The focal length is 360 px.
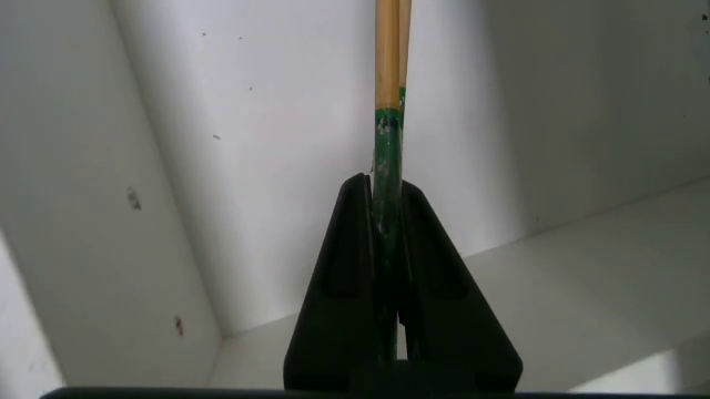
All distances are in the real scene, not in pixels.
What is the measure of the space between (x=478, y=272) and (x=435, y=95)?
119mm

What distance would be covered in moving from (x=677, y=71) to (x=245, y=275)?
1.133 ft

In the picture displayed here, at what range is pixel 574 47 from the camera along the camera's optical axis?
0.838 ft

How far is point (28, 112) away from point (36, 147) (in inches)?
0.49

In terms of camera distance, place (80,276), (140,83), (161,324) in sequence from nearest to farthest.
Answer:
(80,276)
(161,324)
(140,83)

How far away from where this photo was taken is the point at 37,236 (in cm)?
10.7

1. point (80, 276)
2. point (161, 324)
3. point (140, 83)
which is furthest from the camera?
point (140, 83)

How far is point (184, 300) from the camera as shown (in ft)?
0.635

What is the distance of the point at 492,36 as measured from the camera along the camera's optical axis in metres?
0.245

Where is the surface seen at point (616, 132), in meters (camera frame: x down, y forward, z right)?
(-0.049, 0.266, 0.195)

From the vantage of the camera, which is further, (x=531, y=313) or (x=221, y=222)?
(x=221, y=222)

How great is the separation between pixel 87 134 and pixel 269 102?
10.0 centimetres

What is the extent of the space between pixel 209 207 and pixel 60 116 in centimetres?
10.0

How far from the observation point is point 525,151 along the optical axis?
0.256 meters

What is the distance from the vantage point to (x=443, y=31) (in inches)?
9.40

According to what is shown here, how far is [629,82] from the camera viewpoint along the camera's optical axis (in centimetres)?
26.4

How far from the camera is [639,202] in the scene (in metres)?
0.268

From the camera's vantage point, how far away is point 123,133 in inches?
7.03

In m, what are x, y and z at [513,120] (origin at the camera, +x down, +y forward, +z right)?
(-0.055, 0.253, 0.111)

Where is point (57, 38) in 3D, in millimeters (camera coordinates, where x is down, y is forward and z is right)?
(-66, 146, -121)

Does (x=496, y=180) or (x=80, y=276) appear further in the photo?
(x=496, y=180)

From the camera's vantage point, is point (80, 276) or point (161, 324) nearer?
point (80, 276)

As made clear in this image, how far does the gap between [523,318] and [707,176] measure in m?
0.232
